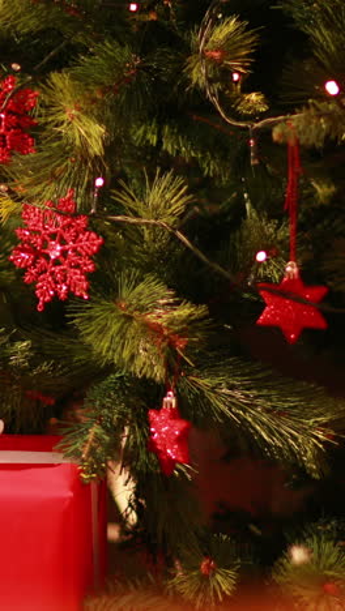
Please tell me how long the ornament hanging string is.
a: 2.7 centimeters b: 21.1 centimeters c: 10.6 centimeters d: 5.4 centimeters
c
Hey, how wide's the red ornament near (55, 250)?
a: 8.9 centimeters b: 15.9 centimeters
a
